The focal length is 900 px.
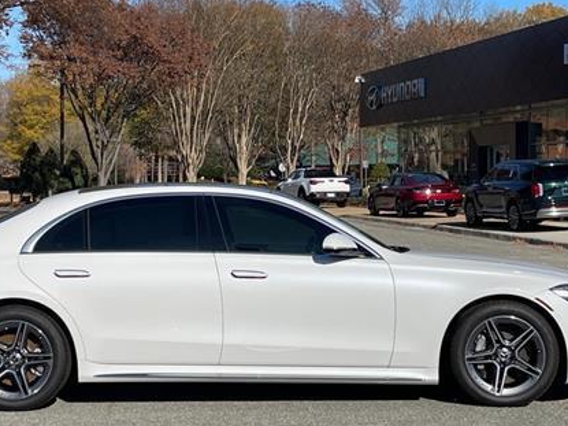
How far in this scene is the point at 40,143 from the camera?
2664 inches

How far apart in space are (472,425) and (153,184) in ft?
9.05

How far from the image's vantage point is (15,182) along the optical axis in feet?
157

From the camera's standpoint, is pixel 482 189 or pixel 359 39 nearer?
pixel 482 189

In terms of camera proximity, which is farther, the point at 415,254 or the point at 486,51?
the point at 486,51

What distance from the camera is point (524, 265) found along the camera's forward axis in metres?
6.76

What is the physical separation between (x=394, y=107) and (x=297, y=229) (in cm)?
3588

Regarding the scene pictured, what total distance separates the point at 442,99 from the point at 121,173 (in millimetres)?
34011

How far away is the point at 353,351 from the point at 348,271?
0.54 meters

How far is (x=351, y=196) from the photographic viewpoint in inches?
1571

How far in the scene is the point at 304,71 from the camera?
50796mm

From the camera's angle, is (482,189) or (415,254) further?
(482,189)

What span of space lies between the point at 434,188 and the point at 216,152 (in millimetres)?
36115

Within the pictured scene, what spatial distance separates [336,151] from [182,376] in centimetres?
4983

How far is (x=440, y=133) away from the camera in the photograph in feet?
144

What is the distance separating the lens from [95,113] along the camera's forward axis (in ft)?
128

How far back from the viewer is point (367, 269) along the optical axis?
621cm

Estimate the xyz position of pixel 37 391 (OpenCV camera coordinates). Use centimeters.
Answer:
(-167, 121, 606)

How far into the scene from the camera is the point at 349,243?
20.4 feet

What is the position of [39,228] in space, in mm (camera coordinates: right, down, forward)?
(-1717, 107, 6222)

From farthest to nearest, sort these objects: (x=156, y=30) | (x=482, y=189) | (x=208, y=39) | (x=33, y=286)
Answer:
(x=208, y=39)
(x=156, y=30)
(x=482, y=189)
(x=33, y=286)

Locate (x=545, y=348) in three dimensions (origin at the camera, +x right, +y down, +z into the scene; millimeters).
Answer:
(1791, 929, 6349)

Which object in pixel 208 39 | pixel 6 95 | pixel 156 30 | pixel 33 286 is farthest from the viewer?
pixel 6 95
